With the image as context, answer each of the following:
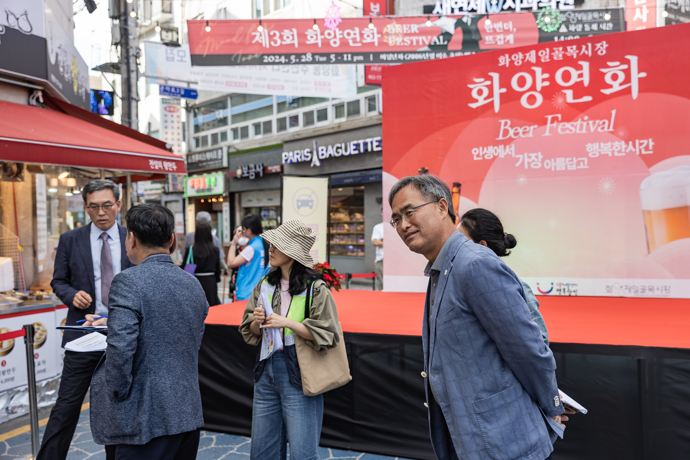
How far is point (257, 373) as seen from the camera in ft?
8.71

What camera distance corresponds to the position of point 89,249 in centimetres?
316

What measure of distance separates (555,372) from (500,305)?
2.30 m

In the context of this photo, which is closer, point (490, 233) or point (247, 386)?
point (490, 233)

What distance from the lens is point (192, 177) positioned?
22.5 metres

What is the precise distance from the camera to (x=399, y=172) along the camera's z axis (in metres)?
5.76

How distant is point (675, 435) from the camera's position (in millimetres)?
2921

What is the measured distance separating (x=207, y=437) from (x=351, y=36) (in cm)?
544

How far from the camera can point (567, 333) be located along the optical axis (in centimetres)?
342

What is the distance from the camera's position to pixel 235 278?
6.12m

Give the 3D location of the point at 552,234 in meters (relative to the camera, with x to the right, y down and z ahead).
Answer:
(2.20, 0.05, 5.17)

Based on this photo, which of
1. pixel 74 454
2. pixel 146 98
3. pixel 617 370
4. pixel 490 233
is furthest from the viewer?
pixel 146 98

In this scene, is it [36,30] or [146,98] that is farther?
[146,98]

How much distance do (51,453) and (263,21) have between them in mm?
5900

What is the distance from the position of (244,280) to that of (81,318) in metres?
2.27

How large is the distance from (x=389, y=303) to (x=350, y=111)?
11473mm

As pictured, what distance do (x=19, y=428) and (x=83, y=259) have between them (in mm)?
2275

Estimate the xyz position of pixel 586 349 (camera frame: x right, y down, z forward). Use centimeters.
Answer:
(153, 76, 309)

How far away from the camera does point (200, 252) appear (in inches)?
259

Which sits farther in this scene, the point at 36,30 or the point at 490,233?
the point at 36,30

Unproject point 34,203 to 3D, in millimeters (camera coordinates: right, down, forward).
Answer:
(-4253, -366, 6694)

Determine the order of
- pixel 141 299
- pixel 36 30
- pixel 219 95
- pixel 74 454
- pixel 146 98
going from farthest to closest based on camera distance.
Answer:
1. pixel 146 98
2. pixel 219 95
3. pixel 36 30
4. pixel 74 454
5. pixel 141 299

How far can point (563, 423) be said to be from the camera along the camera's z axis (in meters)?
3.08
